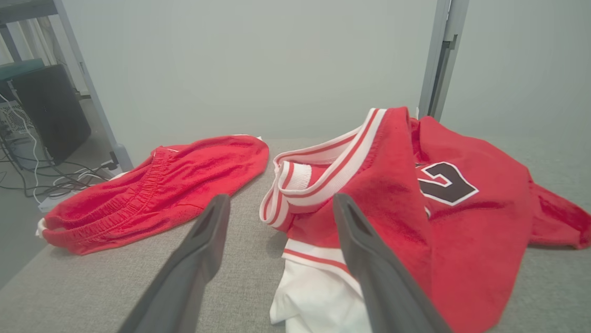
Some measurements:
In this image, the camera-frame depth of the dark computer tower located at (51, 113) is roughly 1269 mm.
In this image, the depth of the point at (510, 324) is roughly 175 mm.
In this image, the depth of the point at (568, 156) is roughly 386 mm.
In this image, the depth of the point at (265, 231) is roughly 256 mm.
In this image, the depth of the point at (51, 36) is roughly 2314 mm.
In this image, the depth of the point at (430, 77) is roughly 709 mm.
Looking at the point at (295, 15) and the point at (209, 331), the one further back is the point at (295, 15).
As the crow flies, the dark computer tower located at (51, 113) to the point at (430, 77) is 1714 mm.
